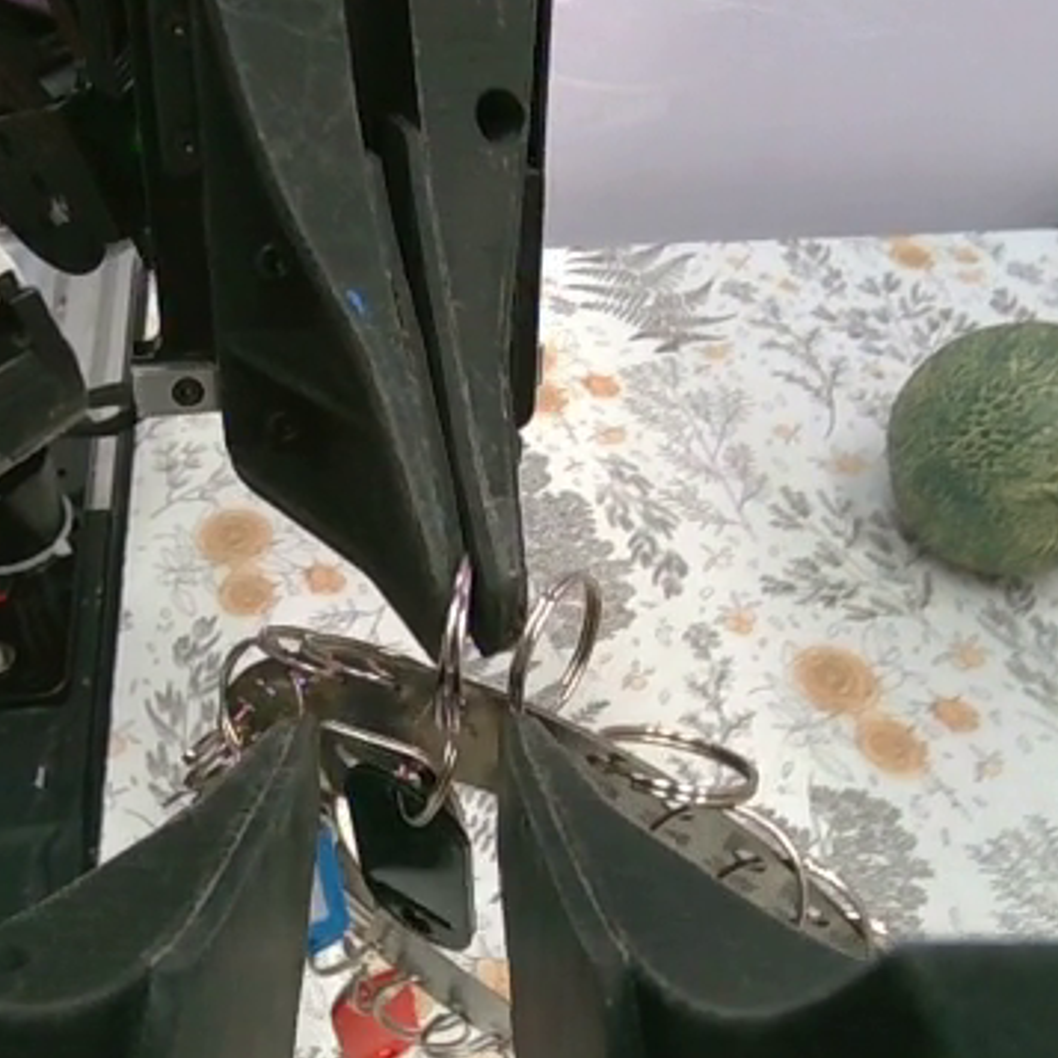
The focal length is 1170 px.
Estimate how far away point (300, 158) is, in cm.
16.7
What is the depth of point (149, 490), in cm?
62.4
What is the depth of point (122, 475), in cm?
63.1
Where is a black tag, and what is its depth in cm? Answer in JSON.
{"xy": [419, 866], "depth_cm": 17.3}
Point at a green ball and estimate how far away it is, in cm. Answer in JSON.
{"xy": [1029, 422], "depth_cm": 50.7}
